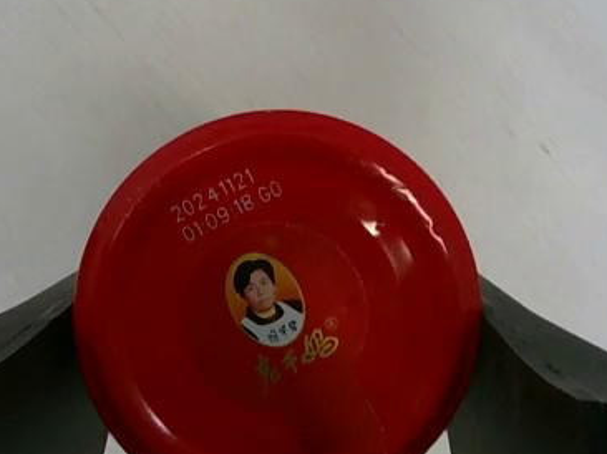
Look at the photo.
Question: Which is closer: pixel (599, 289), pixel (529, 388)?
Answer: pixel (529, 388)

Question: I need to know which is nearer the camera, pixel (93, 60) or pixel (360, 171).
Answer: pixel (360, 171)

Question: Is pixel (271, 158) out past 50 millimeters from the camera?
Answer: yes

